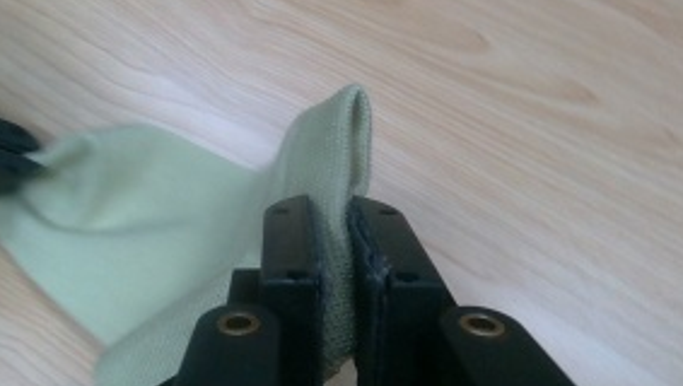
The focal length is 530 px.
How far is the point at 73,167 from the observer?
18.6 centimetres

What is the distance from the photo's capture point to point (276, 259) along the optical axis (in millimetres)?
82

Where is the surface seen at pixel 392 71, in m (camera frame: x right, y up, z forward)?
(0.020, 0.052, 0.230)

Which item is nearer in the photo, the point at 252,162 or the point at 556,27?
the point at 252,162

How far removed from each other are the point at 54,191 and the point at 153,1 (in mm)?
100

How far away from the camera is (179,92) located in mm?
212

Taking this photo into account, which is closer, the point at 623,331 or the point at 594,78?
the point at 623,331

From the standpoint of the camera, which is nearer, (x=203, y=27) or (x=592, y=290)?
(x=592, y=290)

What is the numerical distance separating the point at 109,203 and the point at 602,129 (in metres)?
0.199

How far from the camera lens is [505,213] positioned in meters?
0.209

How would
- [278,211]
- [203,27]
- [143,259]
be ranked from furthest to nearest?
[203,27] → [143,259] → [278,211]

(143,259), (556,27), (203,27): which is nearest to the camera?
(143,259)

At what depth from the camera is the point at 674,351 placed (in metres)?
0.195

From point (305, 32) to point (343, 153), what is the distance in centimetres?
13.8

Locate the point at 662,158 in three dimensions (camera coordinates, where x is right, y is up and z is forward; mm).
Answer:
(128, 14, 229)

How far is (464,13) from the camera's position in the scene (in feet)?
0.814

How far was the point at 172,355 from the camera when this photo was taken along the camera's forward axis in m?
0.157

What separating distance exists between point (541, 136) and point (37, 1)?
22.5 centimetres

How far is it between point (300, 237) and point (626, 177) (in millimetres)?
179

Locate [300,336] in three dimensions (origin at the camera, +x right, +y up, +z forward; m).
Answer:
(-0.006, -0.022, 0.077)

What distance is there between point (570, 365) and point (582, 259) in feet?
0.131

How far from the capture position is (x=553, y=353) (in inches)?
7.44

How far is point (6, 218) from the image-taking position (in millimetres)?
180
